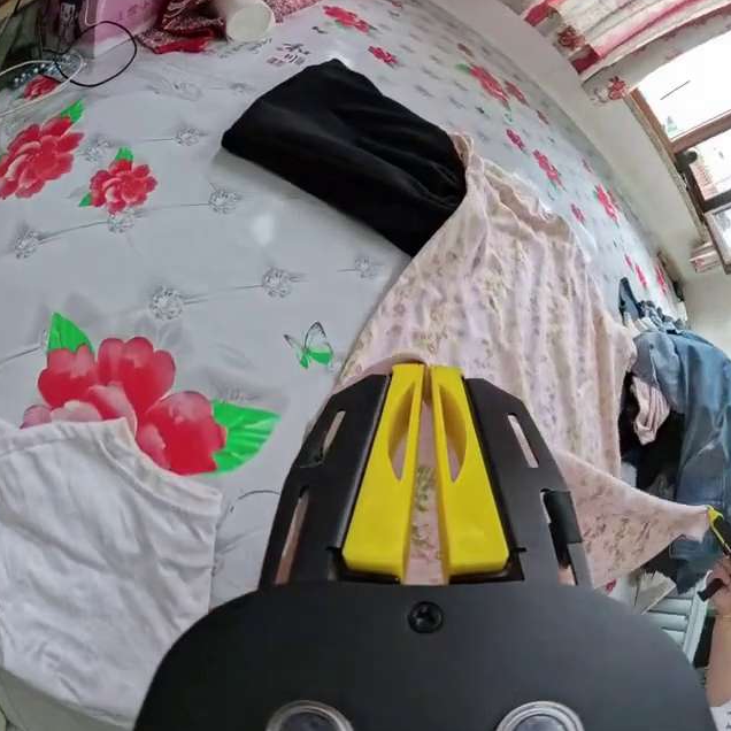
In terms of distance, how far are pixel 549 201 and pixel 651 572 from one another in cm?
122.9

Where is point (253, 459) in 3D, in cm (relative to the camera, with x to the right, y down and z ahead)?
(-11.3, 9.1, 30.8)

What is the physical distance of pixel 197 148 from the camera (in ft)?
1.14

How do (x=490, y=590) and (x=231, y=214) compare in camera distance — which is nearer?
(x=490, y=590)

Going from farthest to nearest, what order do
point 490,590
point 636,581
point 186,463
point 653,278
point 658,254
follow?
point 658,254 → point 653,278 → point 636,581 → point 186,463 → point 490,590

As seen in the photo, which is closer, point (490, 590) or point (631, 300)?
point (490, 590)

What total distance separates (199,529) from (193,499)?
0.089ft

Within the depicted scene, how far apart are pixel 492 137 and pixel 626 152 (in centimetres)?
123.4

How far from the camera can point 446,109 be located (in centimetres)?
65.2

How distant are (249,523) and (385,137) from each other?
56.9 centimetres

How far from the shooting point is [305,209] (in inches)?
15.85

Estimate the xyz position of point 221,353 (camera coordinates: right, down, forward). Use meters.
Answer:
(-0.148, -0.012, 0.318)

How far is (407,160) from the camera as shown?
0.44 m

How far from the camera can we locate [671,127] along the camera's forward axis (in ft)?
3.29

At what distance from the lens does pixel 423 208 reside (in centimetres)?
41.7

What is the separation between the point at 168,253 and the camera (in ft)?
1.02

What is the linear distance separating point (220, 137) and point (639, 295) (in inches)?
60.11

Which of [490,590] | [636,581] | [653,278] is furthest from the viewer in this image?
[653,278]

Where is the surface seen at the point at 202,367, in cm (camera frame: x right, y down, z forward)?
(-16.3, 0.1, 30.6)

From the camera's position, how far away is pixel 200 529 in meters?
0.24

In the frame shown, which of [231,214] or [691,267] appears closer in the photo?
[231,214]

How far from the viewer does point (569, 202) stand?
866mm
